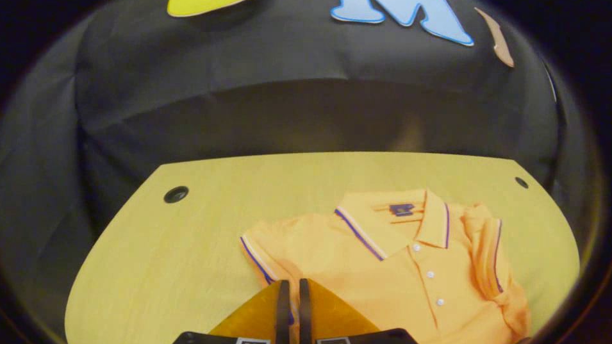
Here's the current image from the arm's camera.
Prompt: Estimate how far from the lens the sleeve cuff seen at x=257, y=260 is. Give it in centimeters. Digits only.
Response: 17.7

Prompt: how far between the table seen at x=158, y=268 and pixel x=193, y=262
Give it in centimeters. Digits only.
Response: 6.0

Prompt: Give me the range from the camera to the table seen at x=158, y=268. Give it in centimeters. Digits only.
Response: 19.4

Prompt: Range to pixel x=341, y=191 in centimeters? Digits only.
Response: 33.7

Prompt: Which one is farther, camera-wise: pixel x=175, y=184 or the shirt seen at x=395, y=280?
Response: pixel x=175, y=184

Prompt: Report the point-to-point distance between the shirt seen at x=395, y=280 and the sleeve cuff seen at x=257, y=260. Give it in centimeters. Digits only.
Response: 14.8

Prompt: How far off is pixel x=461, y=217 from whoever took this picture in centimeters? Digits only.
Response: 23.1

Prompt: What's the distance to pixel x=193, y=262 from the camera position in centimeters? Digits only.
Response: 20.8

